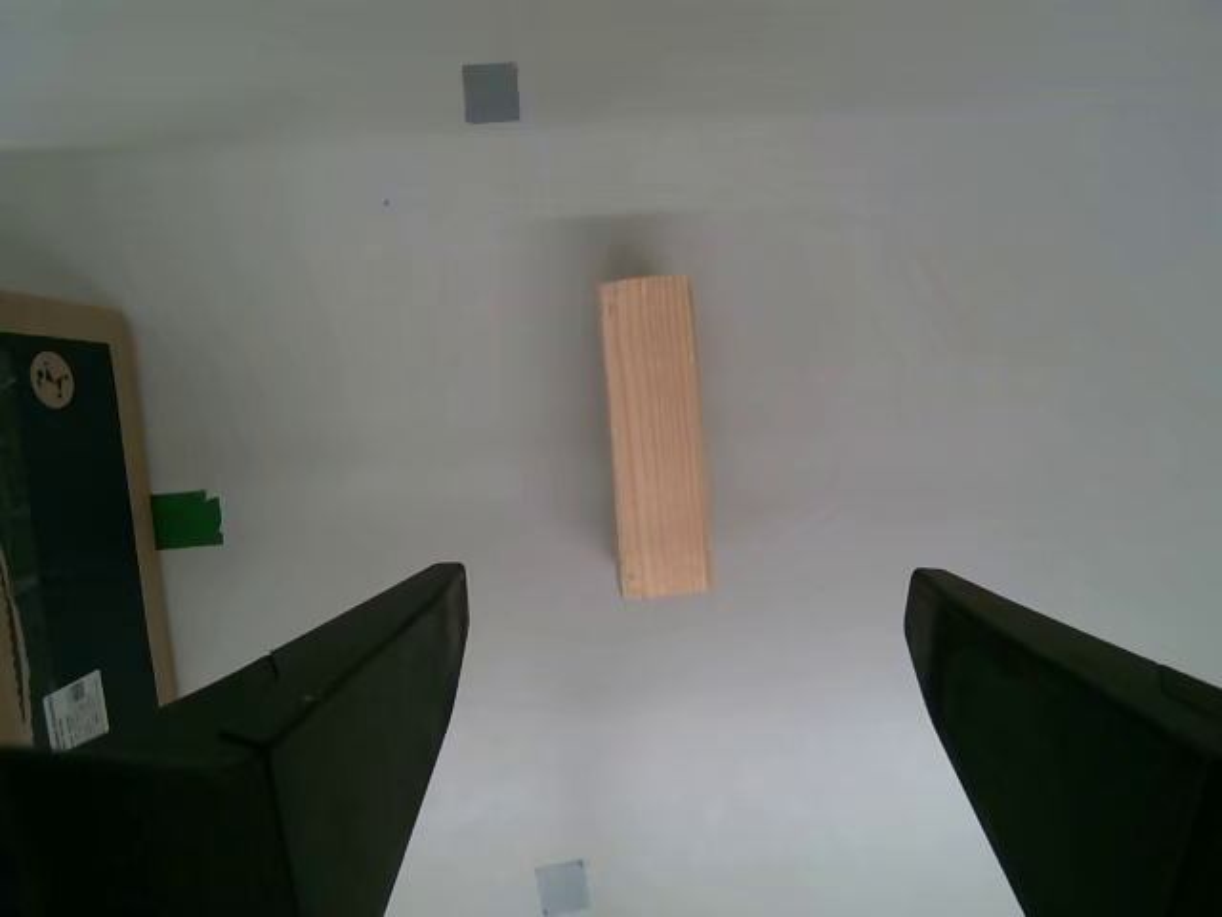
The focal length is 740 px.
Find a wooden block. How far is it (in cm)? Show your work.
Location: (646, 310)
Edges: (645, 277), (668, 595)
Size in pixels = √((668 - 645)² + (595 - 277)²) = 319 px
Actual size ≈ 12.3 cm
Distance = focal length · actual size / size in pixels = 740 · 12.3 / 319 = 28.5 cm
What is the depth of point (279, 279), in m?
0.333
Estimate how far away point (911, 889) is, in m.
0.376
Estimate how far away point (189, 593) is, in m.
0.343
